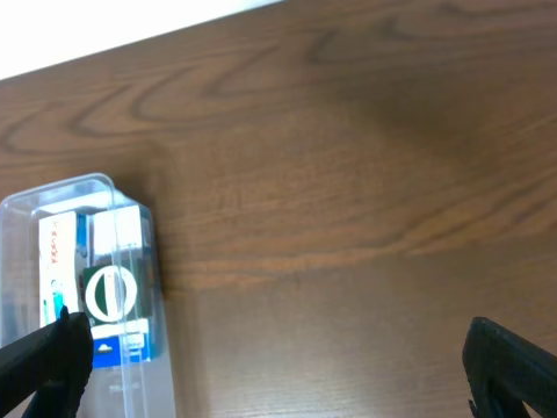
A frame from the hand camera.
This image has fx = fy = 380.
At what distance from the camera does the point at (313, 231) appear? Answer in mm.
Depth: 418 mm.

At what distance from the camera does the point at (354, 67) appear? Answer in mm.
Depth: 449 mm.

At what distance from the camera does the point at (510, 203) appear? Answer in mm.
Depth: 388 mm.

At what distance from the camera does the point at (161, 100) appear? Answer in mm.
Depth: 488 mm.

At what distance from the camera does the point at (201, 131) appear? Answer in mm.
Depth: 469 mm.

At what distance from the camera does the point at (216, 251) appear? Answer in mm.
Depth: 434 mm.

